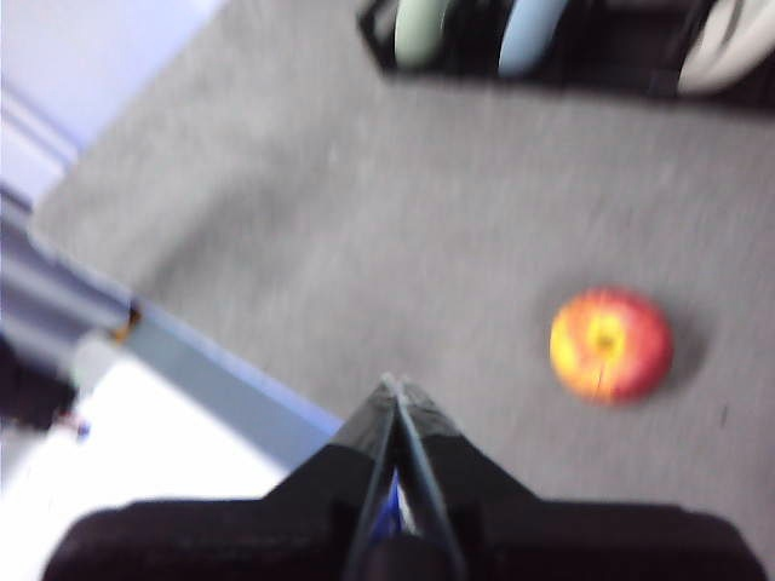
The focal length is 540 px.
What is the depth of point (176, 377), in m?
0.53
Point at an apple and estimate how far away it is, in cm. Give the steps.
Location: (608, 344)
Edges: (610, 288), (610, 401)
Span in the image = 401 − 288 = 113 px
Physical span ≈ 6.8 cm
Depth = focal length × physical span ÷ span in the image = 540 × 6.8 ÷ 113 = 32.5 cm
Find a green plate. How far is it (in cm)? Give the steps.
Location: (420, 32)
Edges: (394, 34), (442, 34)
Span in the image = 442 − 394 = 48 px
Physical span ≈ 4.7 cm
Depth = focal length × physical span ÷ span in the image = 540 × 4.7 ÷ 48 = 52.9 cm
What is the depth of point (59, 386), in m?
0.54
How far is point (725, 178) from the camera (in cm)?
41.1
